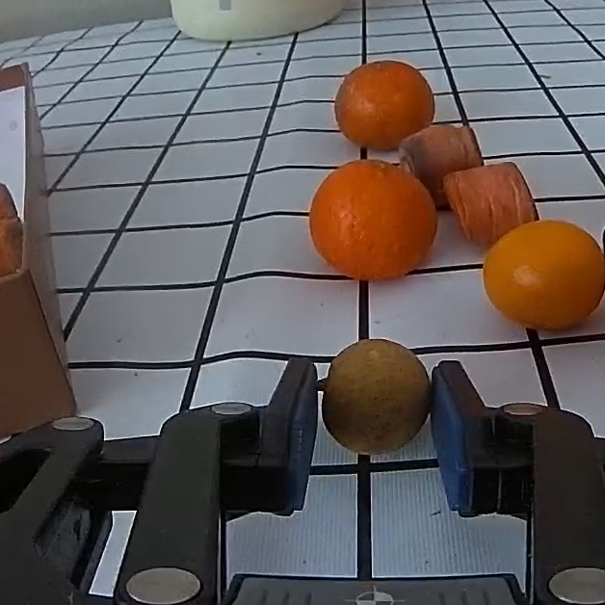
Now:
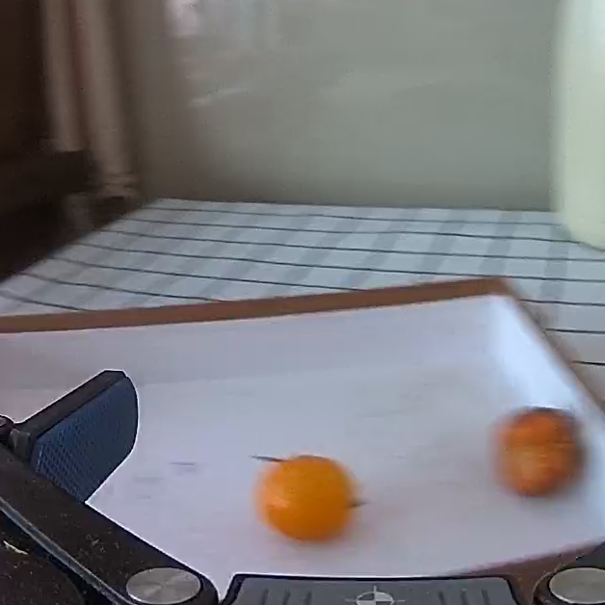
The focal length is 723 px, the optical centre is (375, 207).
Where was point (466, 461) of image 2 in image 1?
out of view
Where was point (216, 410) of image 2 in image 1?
out of view
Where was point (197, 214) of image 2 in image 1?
out of view
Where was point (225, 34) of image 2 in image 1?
out of view
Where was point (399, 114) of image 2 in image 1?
out of view
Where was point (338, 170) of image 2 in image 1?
out of view
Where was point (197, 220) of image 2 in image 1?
out of view
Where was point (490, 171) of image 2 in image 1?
out of view
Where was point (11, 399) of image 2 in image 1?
out of view
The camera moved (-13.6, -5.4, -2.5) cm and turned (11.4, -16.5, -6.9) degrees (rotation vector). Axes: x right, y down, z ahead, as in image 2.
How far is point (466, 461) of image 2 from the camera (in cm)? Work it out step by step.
In image 1: out of view, so can't triangulate
Depth ≈ 30.1 cm
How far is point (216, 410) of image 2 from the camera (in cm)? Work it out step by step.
In image 1: out of view, so can't triangulate
Depth ≈ 34.9 cm
